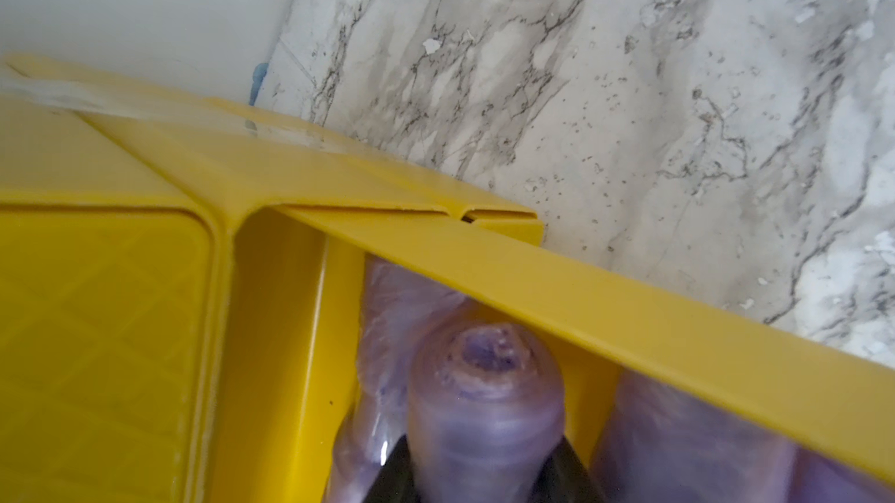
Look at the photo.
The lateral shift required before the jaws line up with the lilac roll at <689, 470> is 42 millimeters right.
